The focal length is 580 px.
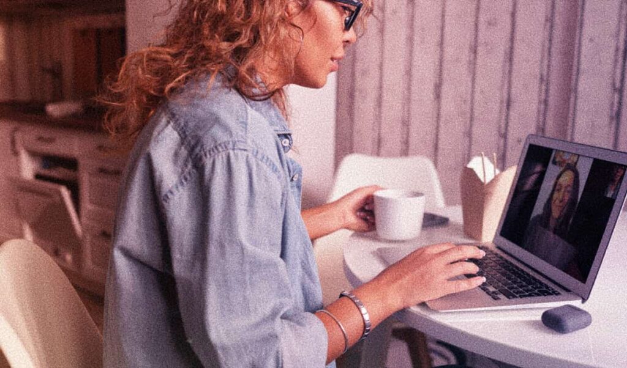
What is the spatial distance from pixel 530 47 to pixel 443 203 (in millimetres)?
723

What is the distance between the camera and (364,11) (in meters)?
1.11

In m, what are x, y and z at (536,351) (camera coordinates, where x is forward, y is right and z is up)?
(0.72, 0.28, -0.21)

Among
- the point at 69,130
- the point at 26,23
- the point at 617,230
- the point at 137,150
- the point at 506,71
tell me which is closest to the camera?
the point at 137,150

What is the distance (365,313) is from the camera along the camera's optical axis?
0.78m

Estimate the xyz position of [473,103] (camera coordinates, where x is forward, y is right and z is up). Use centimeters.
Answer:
(235, 65, 33)

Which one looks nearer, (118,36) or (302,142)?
(302,142)

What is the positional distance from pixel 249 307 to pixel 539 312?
45 centimetres

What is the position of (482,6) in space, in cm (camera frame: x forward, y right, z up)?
(228, 67, 70)

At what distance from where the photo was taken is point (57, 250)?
10.5 ft

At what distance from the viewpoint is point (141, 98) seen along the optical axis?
35.3 inches

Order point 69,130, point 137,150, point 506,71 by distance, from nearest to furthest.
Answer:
point 137,150 < point 506,71 < point 69,130

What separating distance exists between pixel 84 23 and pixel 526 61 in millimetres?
2542

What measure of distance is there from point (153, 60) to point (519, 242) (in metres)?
0.71

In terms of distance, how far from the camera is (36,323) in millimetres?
792

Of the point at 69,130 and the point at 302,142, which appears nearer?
the point at 302,142

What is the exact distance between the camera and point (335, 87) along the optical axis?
2535 mm

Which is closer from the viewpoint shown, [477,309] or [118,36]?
[477,309]

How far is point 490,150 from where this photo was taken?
2363 mm

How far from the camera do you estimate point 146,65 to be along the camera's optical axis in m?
0.88

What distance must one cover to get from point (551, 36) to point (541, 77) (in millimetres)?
157

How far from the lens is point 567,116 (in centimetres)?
219

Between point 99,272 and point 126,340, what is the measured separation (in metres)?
2.30
